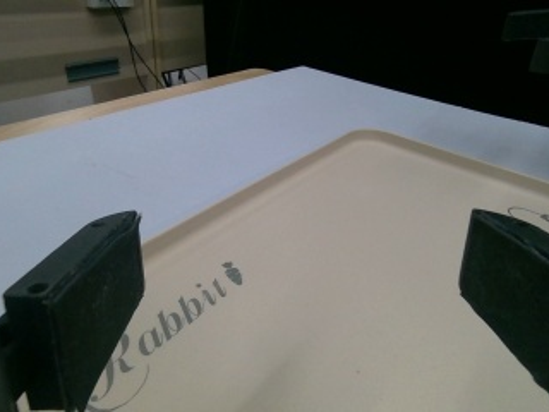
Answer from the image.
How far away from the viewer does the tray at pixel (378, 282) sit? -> 21.7 cm
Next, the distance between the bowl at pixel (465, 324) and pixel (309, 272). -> not in the image
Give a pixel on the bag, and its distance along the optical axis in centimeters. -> no bag visible
